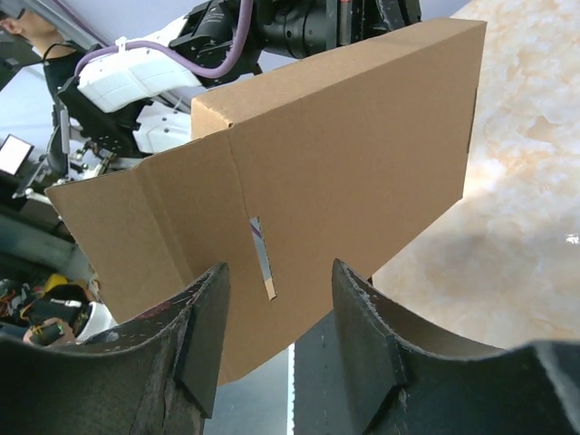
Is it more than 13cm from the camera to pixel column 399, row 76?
Yep.
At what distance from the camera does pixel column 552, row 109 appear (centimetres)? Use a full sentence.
The range from the camera to pixel column 552, row 109 is 40.0cm.
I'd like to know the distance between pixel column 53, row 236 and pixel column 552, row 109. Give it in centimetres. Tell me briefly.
Straight-line distance, pixel column 53, row 236 to pixel column 552, row 109: 381.2cm.
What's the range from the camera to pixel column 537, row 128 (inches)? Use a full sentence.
In this image, the depth of pixel column 537, row 128 is roughly 15.8in.
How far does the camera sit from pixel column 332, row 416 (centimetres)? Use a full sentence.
From the lens, pixel column 332, row 416 is about 41.5cm away.
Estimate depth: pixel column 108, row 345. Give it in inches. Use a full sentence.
Pixel column 108, row 345 appears at a camera distance of 2.6in.
